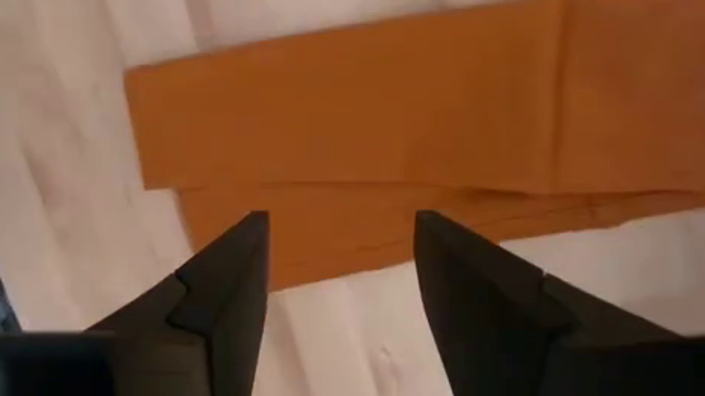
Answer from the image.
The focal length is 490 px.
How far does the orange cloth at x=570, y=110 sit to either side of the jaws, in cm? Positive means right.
+12.1
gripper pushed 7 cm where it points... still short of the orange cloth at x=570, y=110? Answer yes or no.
Yes
